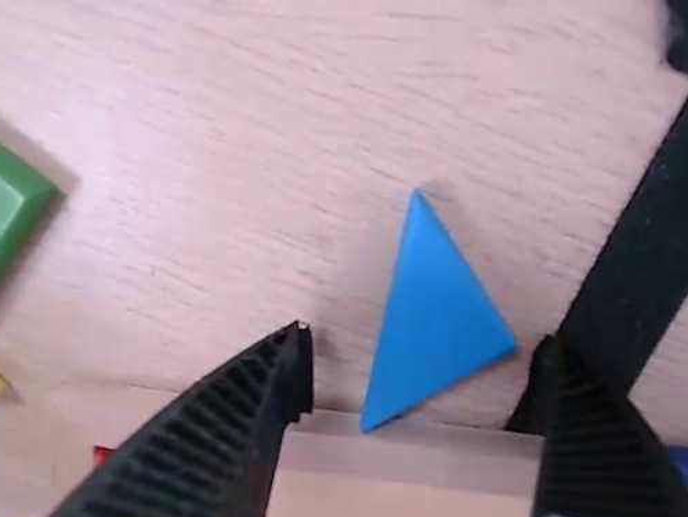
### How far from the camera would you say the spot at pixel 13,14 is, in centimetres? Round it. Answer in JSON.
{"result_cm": 11}

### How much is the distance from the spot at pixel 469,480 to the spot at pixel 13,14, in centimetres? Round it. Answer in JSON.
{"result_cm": 12}

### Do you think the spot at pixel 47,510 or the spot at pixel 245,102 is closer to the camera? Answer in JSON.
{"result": "spot at pixel 245,102"}

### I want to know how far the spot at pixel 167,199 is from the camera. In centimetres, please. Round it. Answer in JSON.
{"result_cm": 12}

